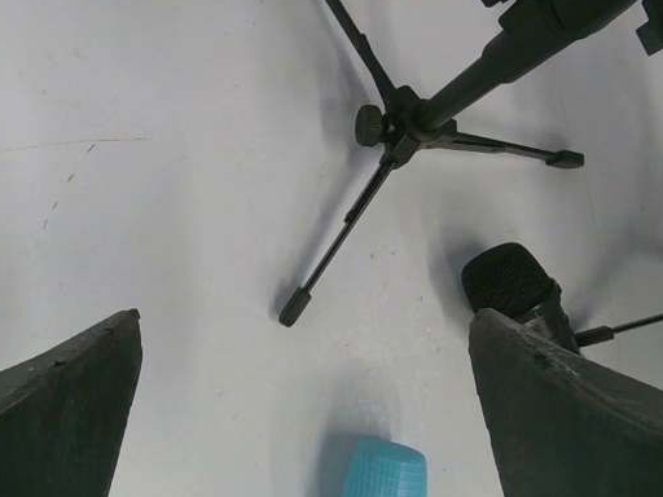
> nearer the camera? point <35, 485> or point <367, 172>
point <35, 485>
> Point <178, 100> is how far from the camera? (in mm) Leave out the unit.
301
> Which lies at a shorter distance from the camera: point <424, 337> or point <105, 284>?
point <105, 284>
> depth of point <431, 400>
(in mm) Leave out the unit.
322
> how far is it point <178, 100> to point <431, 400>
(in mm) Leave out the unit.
221
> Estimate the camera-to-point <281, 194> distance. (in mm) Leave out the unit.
311
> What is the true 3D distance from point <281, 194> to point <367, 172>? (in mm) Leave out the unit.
53
